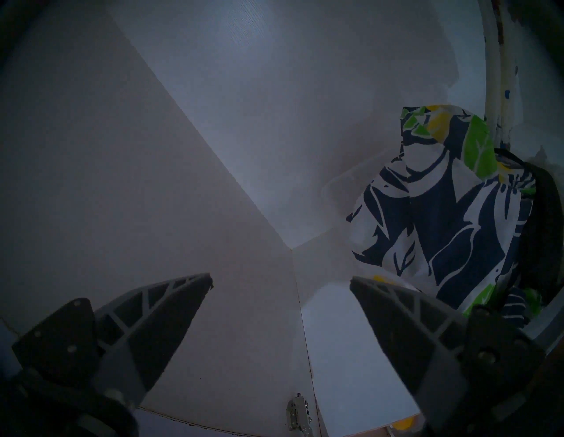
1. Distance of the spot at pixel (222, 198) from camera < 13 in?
no
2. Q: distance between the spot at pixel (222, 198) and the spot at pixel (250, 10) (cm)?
39.8 cm
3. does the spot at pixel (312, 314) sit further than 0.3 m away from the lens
yes
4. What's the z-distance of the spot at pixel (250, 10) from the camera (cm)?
36.9 cm
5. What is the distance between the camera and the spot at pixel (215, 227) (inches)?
14.4 in
